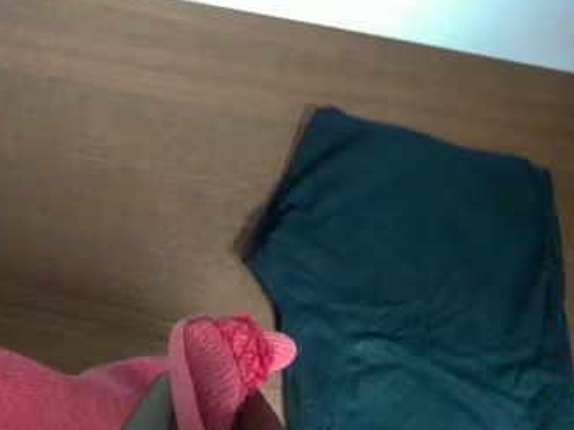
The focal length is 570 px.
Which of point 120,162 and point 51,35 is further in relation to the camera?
point 51,35

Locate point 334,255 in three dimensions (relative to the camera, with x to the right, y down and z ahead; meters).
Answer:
(0.043, 0.039, 0.567)

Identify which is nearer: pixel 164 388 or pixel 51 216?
pixel 164 388

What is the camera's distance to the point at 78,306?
0.50 meters

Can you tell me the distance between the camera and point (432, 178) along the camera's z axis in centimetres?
63.6

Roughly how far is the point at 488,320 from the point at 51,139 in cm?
46.6

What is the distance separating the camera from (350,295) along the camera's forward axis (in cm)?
55.2

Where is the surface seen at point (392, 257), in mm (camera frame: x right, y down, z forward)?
(100, 41, 583)

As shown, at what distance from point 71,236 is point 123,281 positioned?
2.69 inches

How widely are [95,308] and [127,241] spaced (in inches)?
2.79

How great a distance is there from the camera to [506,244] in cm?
62.1

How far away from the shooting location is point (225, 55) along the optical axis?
65.6cm

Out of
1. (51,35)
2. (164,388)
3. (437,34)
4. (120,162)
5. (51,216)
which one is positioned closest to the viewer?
(164,388)

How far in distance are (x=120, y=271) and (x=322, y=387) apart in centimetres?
20.7

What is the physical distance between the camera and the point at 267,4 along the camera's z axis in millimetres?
683

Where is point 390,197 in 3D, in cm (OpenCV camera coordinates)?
(10.4, -1.9, 61.2)

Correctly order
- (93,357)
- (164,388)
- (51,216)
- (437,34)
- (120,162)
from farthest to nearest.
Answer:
(437,34) > (120,162) > (51,216) > (93,357) > (164,388)

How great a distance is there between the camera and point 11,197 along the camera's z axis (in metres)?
0.52

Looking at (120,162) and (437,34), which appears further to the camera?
(437,34)

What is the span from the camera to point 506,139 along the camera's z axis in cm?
69.8

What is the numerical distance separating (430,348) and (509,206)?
19.3 cm

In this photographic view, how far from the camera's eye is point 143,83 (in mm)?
613

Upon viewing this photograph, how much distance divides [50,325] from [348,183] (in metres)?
0.33
